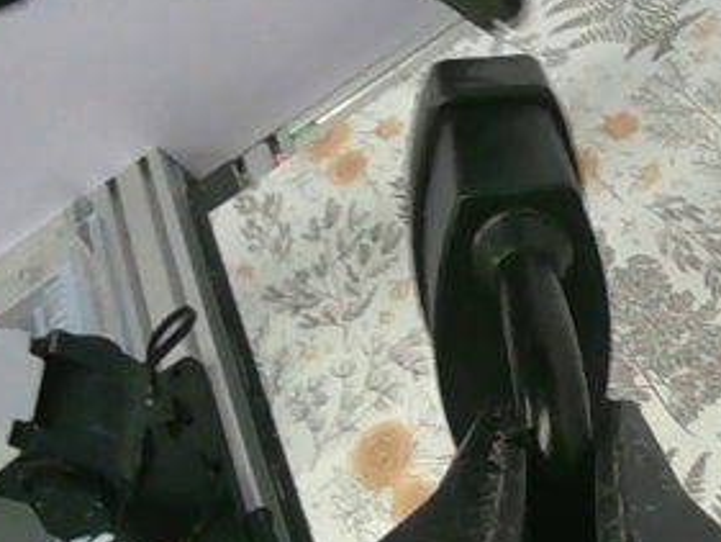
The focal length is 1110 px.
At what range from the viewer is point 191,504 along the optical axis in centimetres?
65.2

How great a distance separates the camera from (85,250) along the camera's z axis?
0.870 metres

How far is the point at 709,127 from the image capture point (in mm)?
624

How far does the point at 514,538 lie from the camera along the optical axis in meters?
0.093

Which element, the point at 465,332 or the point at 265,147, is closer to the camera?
the point at 465,332

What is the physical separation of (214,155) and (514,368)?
0.791m

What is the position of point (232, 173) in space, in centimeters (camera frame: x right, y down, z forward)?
(-9.0, -7.2, 85.9)

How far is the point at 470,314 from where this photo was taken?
6.13 inches

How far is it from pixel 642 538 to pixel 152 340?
0.695 meters

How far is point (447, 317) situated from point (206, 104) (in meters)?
0.744

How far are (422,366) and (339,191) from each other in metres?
0.162

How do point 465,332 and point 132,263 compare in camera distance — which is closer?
point 465,332

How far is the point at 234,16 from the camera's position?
832mm

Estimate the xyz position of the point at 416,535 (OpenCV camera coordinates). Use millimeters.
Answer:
(5, 23, 96)

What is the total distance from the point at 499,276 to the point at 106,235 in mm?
747

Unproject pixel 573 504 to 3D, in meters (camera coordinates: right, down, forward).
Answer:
(0.024, 0.026, 0.121)

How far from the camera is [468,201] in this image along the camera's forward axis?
150 mm

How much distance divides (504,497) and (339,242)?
2.080ft

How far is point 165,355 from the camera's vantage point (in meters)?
0.759

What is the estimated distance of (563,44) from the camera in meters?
0.720
